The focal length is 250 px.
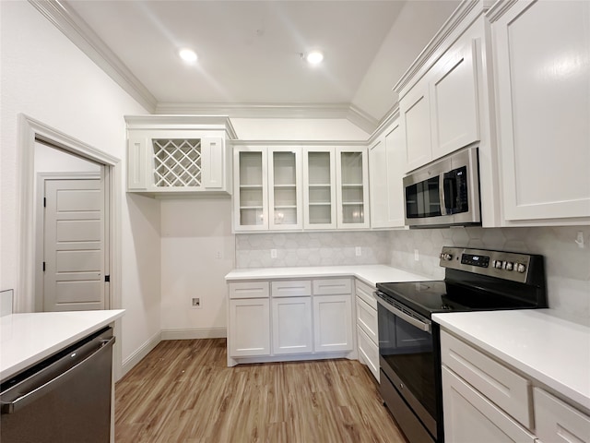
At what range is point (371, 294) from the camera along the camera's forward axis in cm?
218

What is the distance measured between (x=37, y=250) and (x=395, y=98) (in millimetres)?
4278

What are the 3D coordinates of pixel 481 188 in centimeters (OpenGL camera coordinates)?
(93, 16, -122)

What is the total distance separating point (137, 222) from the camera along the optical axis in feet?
8.74

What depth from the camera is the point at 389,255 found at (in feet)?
10.3

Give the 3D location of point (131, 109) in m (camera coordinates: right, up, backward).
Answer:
(-1.73, 1.19, -2.59)

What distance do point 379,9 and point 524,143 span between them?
1.49 meters

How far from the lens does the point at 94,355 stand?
1.16 meters

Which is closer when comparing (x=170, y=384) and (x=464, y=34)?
(x=464, y=34)

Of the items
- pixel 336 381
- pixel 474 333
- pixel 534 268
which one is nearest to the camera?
pixel 474 333

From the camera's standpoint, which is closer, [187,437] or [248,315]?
[187,437]

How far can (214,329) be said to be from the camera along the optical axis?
3143 millimetres

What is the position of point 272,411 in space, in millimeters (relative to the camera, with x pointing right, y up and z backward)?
(-171, -1438, -1860)

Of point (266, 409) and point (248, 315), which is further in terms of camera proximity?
point (248, 315)

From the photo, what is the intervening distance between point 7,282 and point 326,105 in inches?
128

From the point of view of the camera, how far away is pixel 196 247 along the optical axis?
316 centimetres

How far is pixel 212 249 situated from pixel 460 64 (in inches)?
116

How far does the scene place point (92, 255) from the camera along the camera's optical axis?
2.82m

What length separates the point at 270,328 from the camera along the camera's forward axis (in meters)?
2.50

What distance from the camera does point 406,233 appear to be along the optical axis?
2707 mm

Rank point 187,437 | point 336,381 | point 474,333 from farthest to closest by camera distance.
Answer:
1. point 336,381
2. point 187,437
3. point 474,333

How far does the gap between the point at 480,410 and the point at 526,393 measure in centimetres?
26

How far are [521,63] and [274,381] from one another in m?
2.68
